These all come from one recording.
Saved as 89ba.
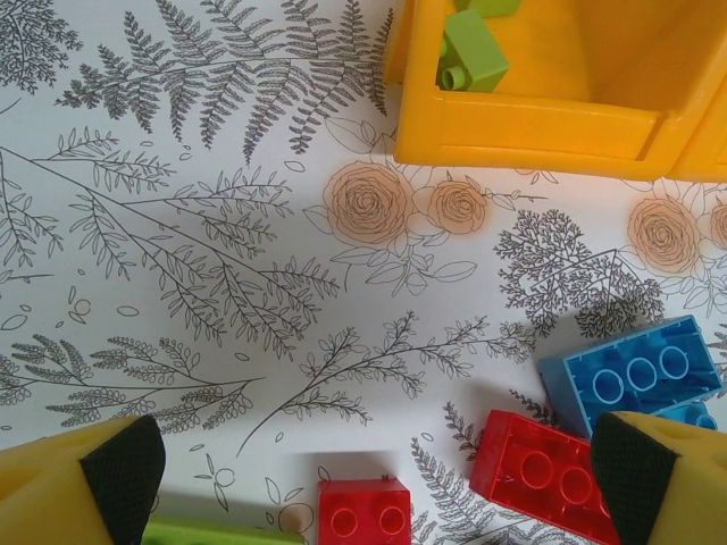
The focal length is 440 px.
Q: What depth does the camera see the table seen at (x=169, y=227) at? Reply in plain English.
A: The table seen at (x=169, y=227) sits about 18.1 centimetres away.
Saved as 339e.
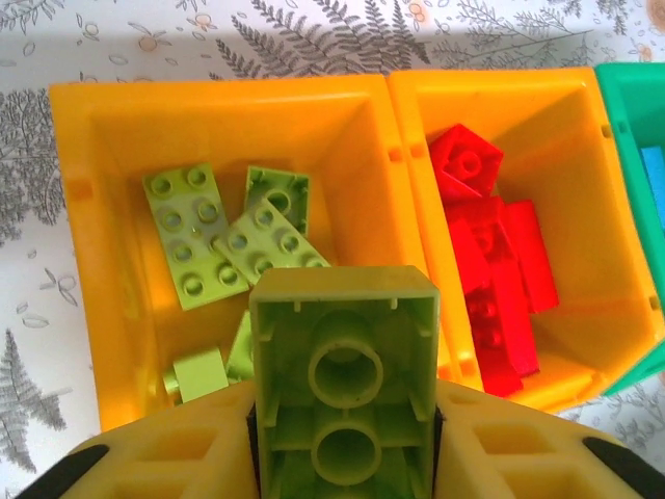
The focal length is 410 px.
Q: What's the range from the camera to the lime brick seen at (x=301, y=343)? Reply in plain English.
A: 7.5 centimetres or so.
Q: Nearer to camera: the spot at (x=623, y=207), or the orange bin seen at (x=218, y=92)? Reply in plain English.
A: The orange bin seen at (x=218, y=92), I think.
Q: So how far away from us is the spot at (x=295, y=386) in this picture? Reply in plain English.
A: 7.7 centimetres or so.
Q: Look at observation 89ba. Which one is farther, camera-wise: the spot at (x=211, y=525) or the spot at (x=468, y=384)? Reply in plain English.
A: The spot at (x=468, y=384), I'd say.
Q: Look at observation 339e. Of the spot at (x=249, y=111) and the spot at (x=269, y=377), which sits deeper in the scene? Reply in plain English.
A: Probably the spot at (x=249, y=111).
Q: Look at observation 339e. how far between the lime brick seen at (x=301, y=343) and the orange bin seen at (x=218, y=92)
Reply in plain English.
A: Somewhere around 10.4 centimetres.
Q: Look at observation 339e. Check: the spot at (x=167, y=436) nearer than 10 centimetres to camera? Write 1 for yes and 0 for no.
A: 1
